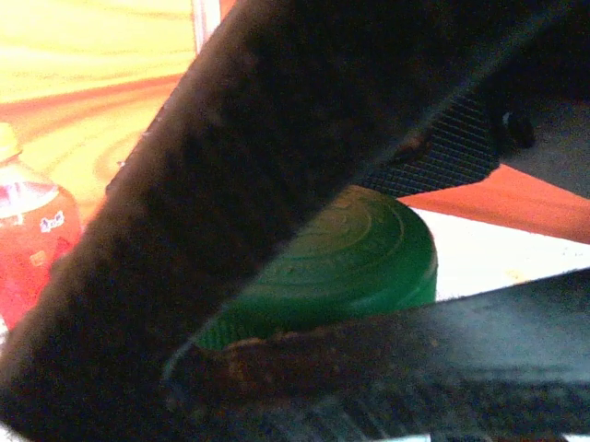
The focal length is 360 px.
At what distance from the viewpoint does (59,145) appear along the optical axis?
51.3 cm

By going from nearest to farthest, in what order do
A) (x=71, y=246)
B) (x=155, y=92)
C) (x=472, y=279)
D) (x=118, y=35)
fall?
(x=71, y=246) → (x=472, y=279) → (x=118, y=35) → (x=155, y=92)

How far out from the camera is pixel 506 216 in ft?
1.87

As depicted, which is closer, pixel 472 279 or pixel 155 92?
pixel 472 279

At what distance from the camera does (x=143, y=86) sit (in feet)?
2.00

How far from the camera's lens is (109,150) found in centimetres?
58.5

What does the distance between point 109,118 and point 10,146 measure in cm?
39.7

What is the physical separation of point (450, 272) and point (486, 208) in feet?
0.66

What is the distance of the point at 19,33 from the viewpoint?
0.44m

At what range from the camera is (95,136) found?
557mm

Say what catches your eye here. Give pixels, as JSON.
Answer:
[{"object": "green cap", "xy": [359, 250]}]

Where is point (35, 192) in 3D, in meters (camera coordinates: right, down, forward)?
(-0.164, -0.017, 0.225)

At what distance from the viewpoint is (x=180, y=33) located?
0.64 metres

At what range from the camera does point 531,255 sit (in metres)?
0.47

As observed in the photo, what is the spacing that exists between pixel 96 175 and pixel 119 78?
0.520ft

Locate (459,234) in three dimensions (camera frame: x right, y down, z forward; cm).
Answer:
(23.6, 2.0, 51.6)

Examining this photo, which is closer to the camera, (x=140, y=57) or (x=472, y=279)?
(x=472, y=279)
